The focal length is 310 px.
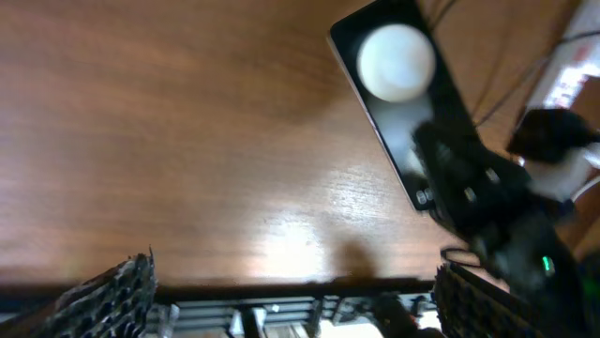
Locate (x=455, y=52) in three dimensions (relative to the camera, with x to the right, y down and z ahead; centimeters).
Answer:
(20.6, -15.6, 40.2)

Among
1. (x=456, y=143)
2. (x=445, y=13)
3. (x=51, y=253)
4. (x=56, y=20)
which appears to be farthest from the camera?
(x=445, y=13)

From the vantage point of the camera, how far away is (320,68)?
1.162ft

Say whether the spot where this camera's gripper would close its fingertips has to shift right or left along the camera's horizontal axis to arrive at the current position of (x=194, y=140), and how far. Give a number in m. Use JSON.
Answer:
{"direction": "left", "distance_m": 0.119}

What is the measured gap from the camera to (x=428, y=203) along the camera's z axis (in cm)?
25.4

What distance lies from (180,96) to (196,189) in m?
0.112

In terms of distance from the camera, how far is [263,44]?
0.324 metres

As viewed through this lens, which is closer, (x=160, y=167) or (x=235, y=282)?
(x=160, y=167)

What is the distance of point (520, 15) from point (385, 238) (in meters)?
0.377

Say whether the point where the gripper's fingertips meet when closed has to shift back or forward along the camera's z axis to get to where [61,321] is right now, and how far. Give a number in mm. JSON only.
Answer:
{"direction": "back", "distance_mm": 36}

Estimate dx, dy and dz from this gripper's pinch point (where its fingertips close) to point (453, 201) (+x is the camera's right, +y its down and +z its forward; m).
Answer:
(0.114, -0.010, 0.129)

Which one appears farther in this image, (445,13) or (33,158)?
(445,13)

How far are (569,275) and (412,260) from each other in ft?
1.148

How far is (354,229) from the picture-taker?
48.1 cm

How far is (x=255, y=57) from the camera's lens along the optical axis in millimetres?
327

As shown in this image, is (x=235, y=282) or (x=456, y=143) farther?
(x=235, y=282)

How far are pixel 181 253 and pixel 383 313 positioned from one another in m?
0.354

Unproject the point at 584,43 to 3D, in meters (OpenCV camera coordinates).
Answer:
(0.401, -0.177, 0.426)

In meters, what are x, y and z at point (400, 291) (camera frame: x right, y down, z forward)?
(0.185, 0.225, 0.561)

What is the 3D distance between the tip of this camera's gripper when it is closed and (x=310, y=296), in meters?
0.434

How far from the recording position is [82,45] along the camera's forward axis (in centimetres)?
27.5

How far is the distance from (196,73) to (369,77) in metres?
0.186

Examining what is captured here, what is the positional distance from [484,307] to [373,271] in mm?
495

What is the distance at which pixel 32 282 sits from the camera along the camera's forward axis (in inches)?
13.88

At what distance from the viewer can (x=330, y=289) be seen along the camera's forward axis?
0.520 metres

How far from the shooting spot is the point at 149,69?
0.300 metres

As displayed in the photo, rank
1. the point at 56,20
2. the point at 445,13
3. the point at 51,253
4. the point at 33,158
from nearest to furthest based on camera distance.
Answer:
the point at 56,20 → the point at 33,158 → the point at 51,253 → the point at 445,13
